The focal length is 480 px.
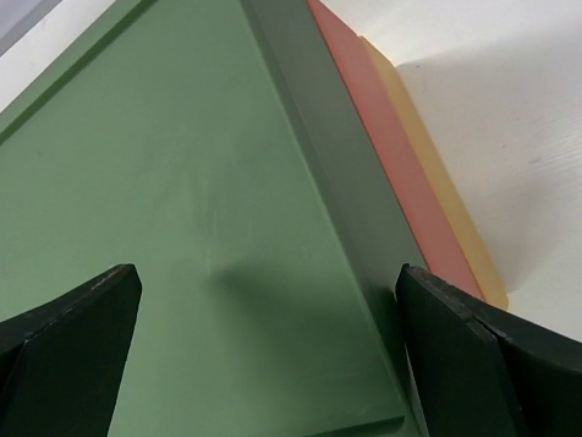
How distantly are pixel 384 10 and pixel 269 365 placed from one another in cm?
29.3

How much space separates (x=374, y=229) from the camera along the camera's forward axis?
16.3 cm

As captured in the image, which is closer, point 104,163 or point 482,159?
point 104,163

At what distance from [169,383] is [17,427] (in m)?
0.09

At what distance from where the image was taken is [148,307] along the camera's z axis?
170mm

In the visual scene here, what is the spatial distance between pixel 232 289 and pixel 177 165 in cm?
4.6

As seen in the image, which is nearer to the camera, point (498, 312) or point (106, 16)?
point (498, 312)

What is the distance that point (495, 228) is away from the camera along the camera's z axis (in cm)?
32.3

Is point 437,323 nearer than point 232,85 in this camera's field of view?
Yes

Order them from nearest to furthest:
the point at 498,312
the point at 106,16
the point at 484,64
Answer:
1. the point at 498,312
2. the point at 106,16
3. the point at 484,64

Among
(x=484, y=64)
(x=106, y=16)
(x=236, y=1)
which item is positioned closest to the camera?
(x=236, y=1)

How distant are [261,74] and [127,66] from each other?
0.06m

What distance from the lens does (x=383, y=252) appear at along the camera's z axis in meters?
0.16

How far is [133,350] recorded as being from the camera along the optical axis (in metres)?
0.17

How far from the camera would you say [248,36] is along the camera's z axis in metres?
0.15

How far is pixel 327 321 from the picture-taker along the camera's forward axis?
0.452 feet

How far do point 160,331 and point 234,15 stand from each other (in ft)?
0.36

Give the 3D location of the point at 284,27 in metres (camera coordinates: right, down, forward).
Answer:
(-0.002, -0.068, 0.169)

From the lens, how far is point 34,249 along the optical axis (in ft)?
0.64

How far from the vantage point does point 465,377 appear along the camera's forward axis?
0.10 metres

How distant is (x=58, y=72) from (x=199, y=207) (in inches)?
3.48

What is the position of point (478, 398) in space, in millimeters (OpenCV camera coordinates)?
(34, 33, 91)

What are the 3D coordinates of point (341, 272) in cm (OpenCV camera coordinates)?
(1.4, 1.5, 13.6)
